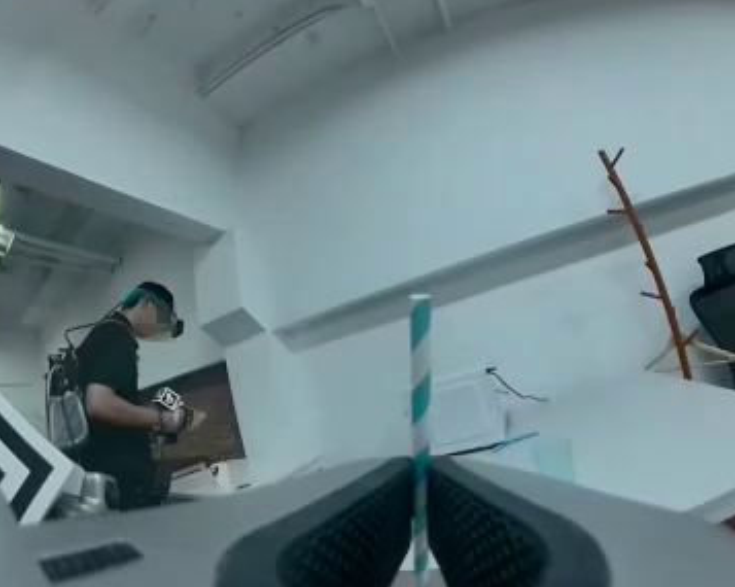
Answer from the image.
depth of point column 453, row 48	1.59 m
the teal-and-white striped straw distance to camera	0.10 m
